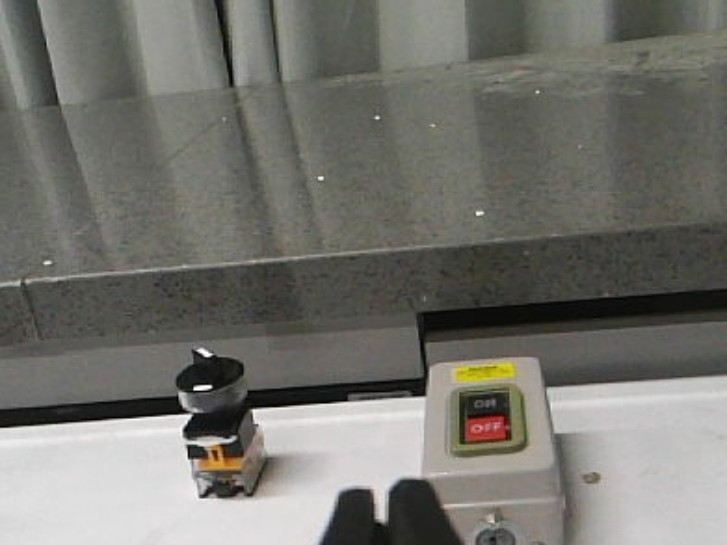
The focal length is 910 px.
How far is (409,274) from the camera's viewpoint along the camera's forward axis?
501 millimetres

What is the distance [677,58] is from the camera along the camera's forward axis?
91.7 cm

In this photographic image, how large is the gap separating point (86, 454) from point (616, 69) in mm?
634

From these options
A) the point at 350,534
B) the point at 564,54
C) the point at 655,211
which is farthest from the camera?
the point at 564,54

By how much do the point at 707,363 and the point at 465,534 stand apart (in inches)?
8.28

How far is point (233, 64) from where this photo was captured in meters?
1.12

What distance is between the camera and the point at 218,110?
3.178 ft

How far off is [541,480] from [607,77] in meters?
0.60

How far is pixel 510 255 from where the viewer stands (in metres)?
0.49

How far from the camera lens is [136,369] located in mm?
554

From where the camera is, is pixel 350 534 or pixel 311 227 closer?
pixel 350 534

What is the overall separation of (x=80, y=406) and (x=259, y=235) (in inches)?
6.08

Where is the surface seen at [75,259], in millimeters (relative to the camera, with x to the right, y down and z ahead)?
(-172, -8, 553)

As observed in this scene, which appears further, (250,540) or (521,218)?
(521,218)

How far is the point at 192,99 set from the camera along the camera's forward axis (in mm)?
1053

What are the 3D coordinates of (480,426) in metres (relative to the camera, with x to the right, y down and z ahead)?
(0.052, 0.068, 0.399)

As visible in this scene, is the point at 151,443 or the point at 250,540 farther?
the point at 151,443

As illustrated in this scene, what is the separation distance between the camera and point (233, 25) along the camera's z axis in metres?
1.10

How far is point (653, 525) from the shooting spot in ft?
1.32

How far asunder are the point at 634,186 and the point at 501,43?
0.61m

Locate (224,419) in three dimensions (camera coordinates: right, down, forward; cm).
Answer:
(-6.9, 7.3, 45.5)

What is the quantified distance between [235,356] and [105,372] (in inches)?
3.20

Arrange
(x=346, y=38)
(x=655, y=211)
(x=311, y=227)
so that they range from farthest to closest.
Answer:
(x=346, y=38), (x=311, y=227), (x=655, y=211)
